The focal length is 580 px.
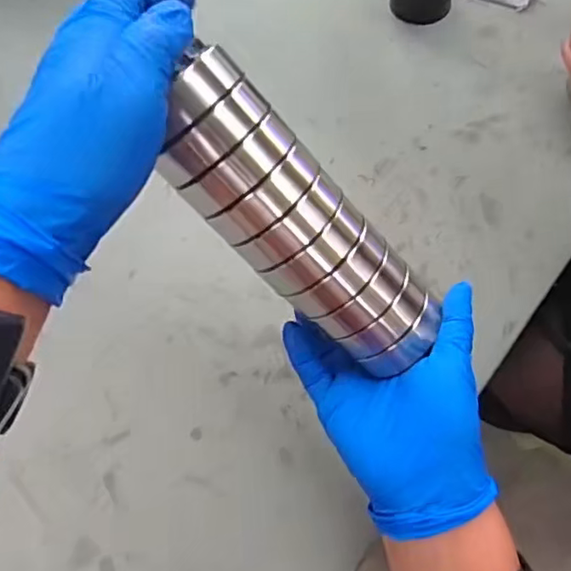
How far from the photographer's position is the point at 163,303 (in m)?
0.487

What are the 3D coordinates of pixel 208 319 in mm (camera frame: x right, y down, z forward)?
(-55, 25, 475)

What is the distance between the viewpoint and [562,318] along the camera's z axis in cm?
49.2

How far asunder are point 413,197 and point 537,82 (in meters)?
0.185

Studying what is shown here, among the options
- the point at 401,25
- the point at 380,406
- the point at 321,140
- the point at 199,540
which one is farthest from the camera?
the point at 401,25

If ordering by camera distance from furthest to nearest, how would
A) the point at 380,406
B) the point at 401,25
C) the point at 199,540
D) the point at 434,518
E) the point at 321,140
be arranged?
the point at 401,25
the point at 321,140
the point at 199,540
the point at 380,406
the point at 434,518

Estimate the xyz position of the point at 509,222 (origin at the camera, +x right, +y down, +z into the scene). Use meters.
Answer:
(0.192, -0.054, 0.472)

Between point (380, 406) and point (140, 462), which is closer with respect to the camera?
point (380, 406)

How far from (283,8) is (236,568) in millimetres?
511

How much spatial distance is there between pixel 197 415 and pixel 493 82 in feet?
1.329

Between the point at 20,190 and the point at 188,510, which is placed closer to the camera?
the point at 20,190

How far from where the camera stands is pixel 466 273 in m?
0.456

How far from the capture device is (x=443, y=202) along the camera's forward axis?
489 mm

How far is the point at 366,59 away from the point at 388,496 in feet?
1.385

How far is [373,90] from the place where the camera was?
0.548 metres

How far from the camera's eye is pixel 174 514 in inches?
16.37

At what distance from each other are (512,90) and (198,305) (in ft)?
1.168

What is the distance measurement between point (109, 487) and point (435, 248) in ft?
0.962

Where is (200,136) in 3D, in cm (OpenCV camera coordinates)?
(-3.8, -7.2, 28.6)

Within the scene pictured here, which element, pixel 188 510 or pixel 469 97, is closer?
pixel 188 510

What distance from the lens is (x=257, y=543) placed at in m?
0.402

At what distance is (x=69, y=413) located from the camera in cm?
44.7

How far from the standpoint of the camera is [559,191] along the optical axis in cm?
47.3
